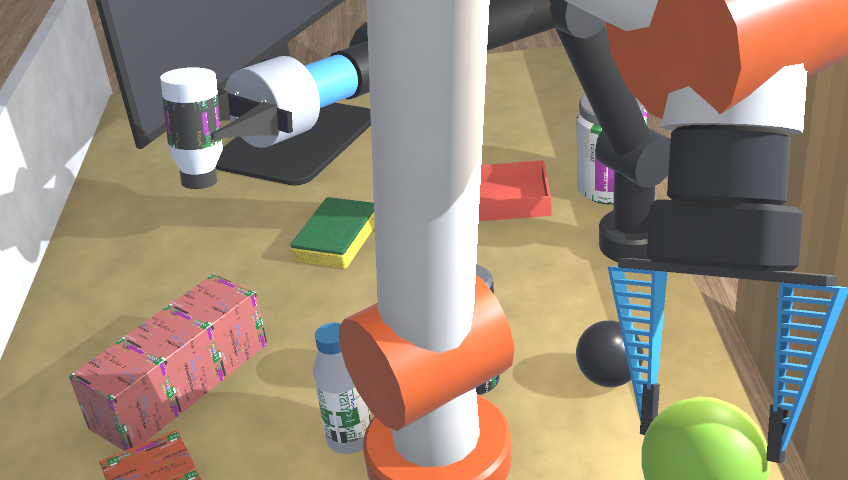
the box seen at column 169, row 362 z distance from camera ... 1066mm
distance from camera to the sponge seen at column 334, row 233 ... 1303mm
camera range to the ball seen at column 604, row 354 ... 1037mm
